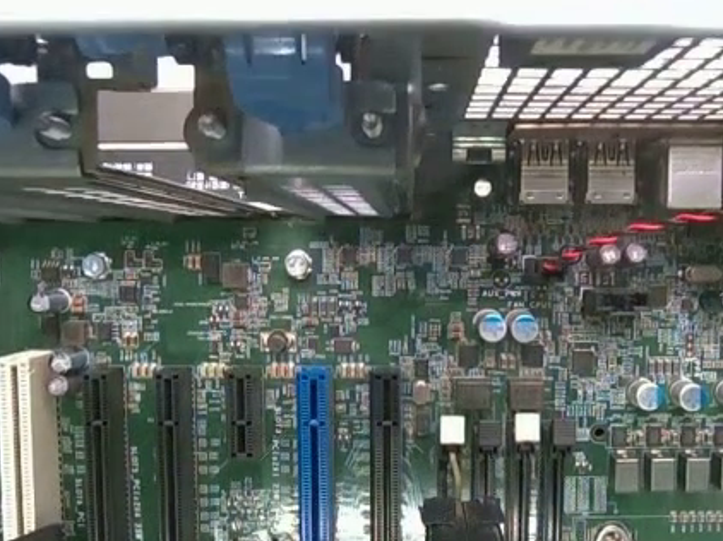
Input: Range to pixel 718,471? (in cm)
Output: about 18.6 centimetres
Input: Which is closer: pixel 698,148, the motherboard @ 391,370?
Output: pixel 698,148
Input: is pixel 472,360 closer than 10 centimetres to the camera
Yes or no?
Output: no
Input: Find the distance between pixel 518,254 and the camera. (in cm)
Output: about 19.5 centimetres
